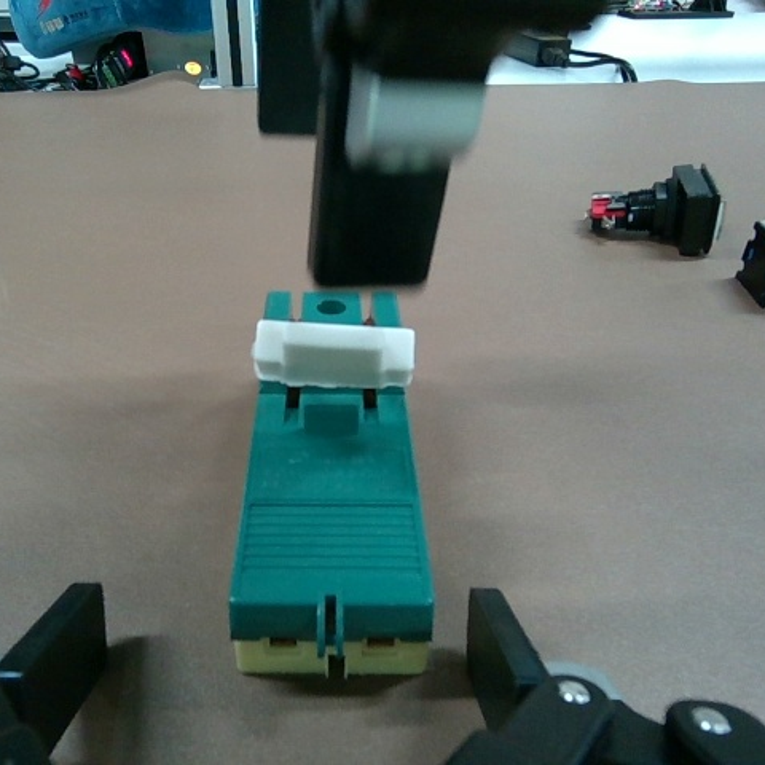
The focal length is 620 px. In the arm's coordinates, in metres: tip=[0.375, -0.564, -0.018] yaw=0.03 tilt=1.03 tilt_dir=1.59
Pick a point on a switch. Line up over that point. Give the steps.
Switch: at (327, 526)
Going straight down, the gripper lands at: (286, 622)
Offset right in the image ≈ 0.011 m
Offset up in the image ≈ 0.000 m
Image right, in the arm's axes = (cos(yaw), sin(yaw)) = (cos(0.03), sin(0.03)) = (1.000, 0.030)
Image up, in the arm's axes = (-sin(yaw), cos(yaw)) = (-0.030, 1.000)
Move = offset right · image right + offset up · image up = 0.011 · (1.000, 0.030) + 0.000 · (-0.030, 1.000) = (0.011, 0.000) m
New position = tip + move = (0.375, -0.564) + (0.011, 0.000) = (0.386, -0.564) m
Length of the move = √(0.011² + 0.000²) = 0.011 m
Lined up before moving (within 0.02 m)? 0.011 < 0.02, so yes
